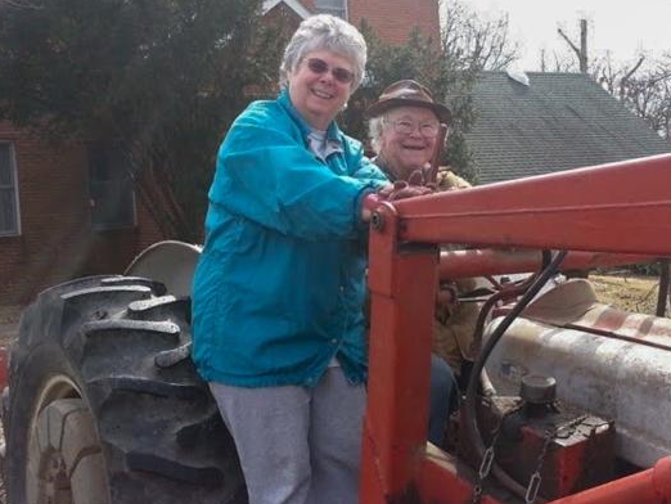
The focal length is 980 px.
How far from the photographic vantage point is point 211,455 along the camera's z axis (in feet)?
8.21

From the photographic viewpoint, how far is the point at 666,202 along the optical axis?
4.87 feet

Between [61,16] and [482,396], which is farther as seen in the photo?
[61,16]

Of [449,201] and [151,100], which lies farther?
[151,100]

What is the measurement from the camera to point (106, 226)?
1612 cm

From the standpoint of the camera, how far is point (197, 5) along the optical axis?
1322 cm

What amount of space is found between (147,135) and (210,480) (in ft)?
37.3

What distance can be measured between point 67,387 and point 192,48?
10703mm

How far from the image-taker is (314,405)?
8.13 ft

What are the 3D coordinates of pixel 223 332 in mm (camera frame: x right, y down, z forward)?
(-266, 192, 2392)

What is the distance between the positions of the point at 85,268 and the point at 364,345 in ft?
45.9

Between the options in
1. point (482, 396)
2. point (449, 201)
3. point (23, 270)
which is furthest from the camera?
point (23, 270)

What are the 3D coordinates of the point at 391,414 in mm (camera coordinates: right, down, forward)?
(122, 351, 2122)

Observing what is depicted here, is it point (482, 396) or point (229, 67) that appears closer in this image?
point (482, 396)

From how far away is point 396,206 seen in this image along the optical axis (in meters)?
2.01

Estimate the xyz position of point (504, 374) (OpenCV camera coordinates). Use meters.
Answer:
(0.49, 0.36, 2.81)

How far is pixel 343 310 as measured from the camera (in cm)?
247

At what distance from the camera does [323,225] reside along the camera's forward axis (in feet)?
7.01

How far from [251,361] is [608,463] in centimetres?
87

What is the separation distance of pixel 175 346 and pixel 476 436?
0.89 meters

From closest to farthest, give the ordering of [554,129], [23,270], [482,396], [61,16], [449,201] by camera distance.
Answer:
[449,201]
[482,396]
[61,16]
[23,270]
[554,129]

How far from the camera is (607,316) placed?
2.86 metres

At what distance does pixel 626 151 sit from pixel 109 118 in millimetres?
17017
